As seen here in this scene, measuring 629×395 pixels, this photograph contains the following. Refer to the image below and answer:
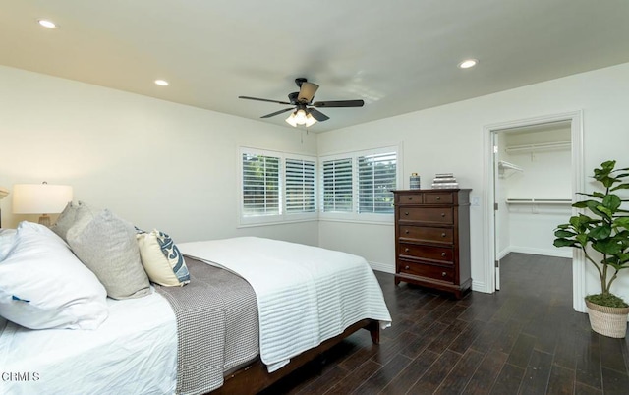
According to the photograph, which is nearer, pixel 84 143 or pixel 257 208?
pixel 84 143

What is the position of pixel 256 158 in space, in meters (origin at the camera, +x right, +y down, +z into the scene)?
(-0.98, -0.65, 4.74)

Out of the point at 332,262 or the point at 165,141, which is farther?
the point at 165,141

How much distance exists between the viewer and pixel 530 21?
2.10 m

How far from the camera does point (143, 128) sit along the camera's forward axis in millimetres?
3582

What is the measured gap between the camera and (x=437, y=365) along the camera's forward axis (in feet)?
7.07

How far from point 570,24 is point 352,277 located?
2.56m

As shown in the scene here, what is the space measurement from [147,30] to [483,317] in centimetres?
407

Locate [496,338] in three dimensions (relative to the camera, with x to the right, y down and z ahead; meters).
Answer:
(1.63, 1.26, 2.53)

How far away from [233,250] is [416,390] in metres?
1.88

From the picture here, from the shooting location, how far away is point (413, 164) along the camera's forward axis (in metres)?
4.39

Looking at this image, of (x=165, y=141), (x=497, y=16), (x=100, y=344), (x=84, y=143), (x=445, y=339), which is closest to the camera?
(x=100, y=344)

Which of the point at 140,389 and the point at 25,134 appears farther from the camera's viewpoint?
the point at 25,134

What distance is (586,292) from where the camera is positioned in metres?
3.02

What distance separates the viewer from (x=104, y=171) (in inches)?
130

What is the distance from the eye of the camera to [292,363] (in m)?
1.86

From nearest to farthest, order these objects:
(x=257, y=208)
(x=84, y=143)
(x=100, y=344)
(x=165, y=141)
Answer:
1. (x=100, y=344)
2. (x=84, y=143)
3. (x=165, y=141)
4. (x=257, y=208)

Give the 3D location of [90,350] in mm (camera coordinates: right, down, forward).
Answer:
(-893, 610, 1126)

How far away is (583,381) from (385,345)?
133 cm

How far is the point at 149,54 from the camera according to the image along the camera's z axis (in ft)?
8.35

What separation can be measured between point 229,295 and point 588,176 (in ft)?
12.3

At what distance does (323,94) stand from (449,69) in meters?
1.42

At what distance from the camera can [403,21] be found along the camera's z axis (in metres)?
2.09
